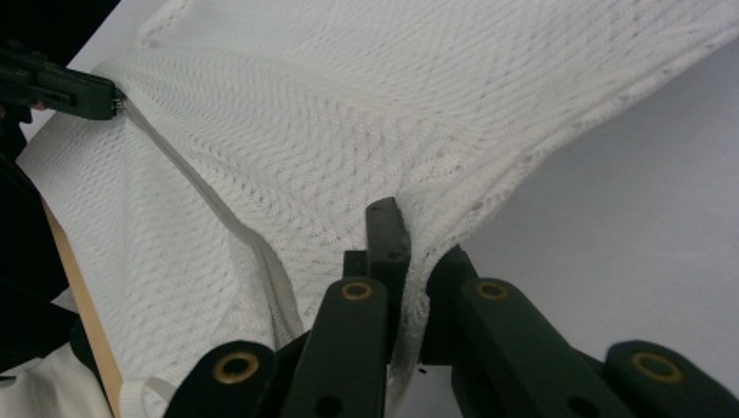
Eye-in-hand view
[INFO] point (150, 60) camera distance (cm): 26.4
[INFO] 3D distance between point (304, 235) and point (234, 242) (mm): 36
